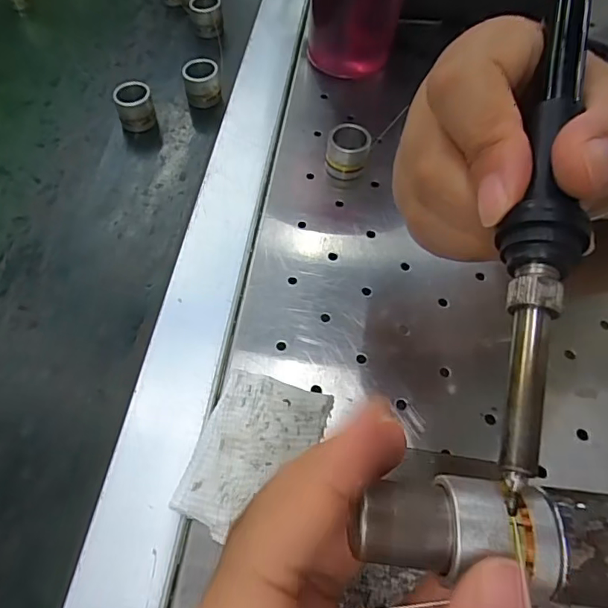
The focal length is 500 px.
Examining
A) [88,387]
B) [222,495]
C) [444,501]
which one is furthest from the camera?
[88,387]

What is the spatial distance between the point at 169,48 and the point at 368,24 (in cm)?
15.5

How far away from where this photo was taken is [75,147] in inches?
12.57

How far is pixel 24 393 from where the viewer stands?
231mm

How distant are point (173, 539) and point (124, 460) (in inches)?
1.56

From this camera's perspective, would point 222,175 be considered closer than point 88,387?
No

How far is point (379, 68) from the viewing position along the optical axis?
36.3cm

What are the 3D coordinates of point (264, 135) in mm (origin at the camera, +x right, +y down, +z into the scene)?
(-28, -111, 320)

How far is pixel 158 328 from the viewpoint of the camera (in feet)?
0.811

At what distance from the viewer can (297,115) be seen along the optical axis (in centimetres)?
32.7

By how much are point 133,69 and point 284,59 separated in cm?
11.5

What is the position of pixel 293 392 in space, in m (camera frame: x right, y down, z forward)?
(-0.007, 0.039, 0.229)

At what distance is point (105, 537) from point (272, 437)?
79 millimetres

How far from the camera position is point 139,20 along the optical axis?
41.1 cm

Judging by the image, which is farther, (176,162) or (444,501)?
(176,162)

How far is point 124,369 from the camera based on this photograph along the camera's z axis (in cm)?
23.7

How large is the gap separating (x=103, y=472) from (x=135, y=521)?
27mm

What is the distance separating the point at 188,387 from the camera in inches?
9.16

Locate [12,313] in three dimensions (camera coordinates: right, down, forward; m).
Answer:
(-0.158, 0.005, 0.254)

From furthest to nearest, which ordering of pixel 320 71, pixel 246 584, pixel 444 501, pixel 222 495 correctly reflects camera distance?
pixel 320 71 > pixel 222 495 > pixel 444 501 > pixel 246 584

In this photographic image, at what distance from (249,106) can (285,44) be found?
8.7 cm

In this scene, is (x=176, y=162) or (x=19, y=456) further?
(x=176, y=162)

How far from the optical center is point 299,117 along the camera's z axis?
0.326 meters
